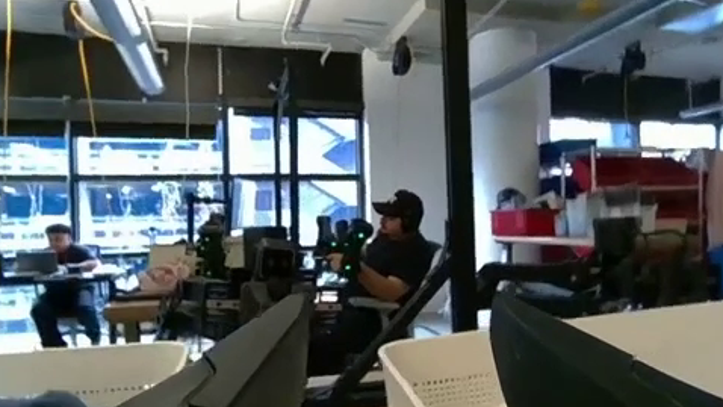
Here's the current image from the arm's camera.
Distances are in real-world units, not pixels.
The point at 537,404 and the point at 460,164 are 0.709 metres apart.
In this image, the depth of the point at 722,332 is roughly 0.350 metres.
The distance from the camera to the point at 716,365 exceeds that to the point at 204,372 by 0.280 metres.
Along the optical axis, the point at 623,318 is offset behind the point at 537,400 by 0.251 metres.
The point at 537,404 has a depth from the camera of 0.079 metres.
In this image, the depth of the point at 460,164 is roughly 0.771 metres.
